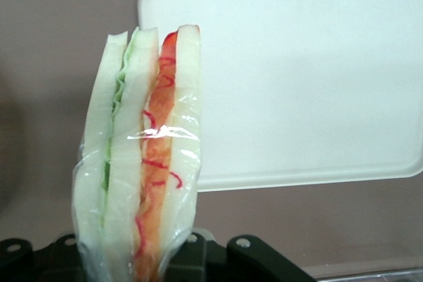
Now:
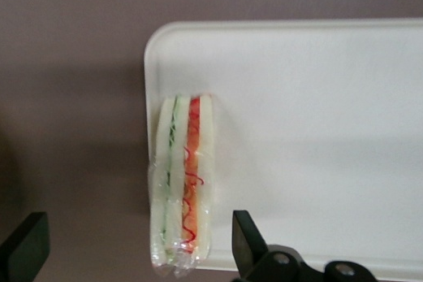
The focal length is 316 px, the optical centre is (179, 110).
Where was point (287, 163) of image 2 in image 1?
[258, 91]
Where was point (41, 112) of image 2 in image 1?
[45, 61]
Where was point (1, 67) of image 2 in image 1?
[6, 21]
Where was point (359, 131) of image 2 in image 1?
[309, 60]
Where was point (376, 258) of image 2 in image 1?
[329, 165]
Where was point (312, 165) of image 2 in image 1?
[277, 91]
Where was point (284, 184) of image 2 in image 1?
[256, 109]
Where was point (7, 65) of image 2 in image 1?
[12, 19]
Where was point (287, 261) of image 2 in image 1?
on the gripper
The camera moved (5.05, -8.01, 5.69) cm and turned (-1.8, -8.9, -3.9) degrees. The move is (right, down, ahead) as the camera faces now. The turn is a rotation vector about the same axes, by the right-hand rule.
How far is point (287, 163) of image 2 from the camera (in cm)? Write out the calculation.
Same point in image 1: (258, 91)
Lens distortion: small
With the camera's turn undone = (258, 91) rotated by (1.8, 8.9, 3.9) degrees = (314, 87)
Parallax in y = 87 - 163 = -76 px
Pixels from centre = 87 - 110 = -23 px
Depth = (focal length * move down - pixels from centre * move ahead) / parallax = (316 * (-8.01) - (-23) * 5.69) / (-76) = (-2531.16 - (-130.87)) / (-76) = -2400.29 / (-76) = 31.6 cm
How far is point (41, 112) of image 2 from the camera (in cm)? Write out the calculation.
Same point in image 1: (45, 61)
Lens distortion: small
With the camera's turn undone = (45, 61) rotated by (1.8, 8.9, 3.9) degrees = (103, 47)
Parallax in y = 47 - 112 = -65 px
Pixels from centre = 47 - 110 = -63 px
Depth = (focal length * move down - pixels from centre * move ahead) / parallax = (316 * (-8.01) - (-63) * 5.69) / (-65) = (-2531.16 - (-358.47)) / (-65) = -2172.69 / (-65) = 33.4 cm
